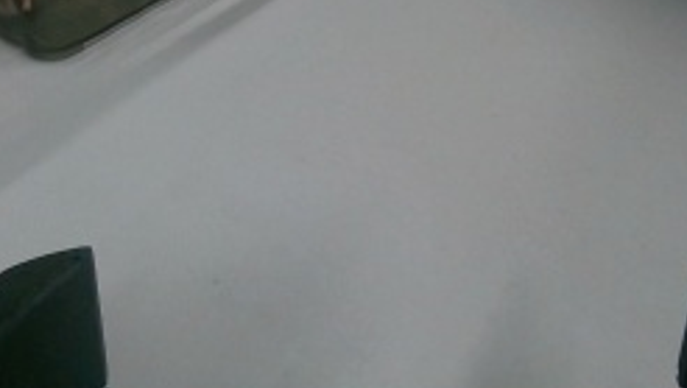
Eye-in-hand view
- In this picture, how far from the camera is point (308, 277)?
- roughly 15.9 cm
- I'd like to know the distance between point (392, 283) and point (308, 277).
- roughly 2.2 cm
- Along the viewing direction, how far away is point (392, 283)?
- roughly 16.1 cm
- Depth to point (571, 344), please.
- roughly 15.5 cm
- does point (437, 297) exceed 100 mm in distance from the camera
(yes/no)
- yes
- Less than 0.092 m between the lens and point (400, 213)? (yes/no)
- no
